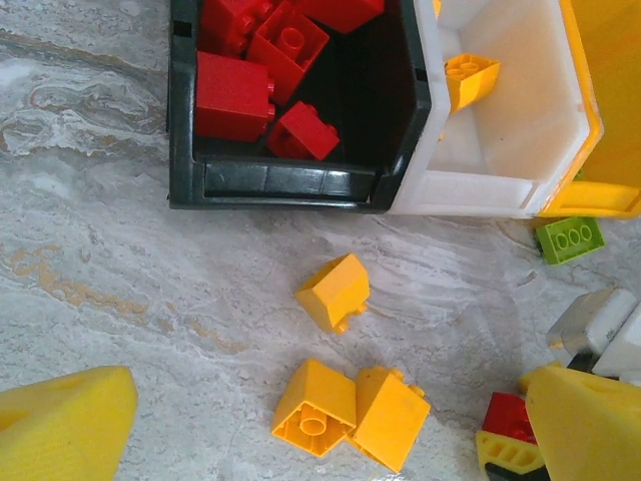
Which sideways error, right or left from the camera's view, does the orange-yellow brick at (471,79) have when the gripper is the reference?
Right

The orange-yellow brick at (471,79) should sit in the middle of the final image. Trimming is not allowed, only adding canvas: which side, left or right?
Right

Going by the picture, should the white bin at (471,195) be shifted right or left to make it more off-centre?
Right

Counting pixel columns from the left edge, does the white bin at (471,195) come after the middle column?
Yes

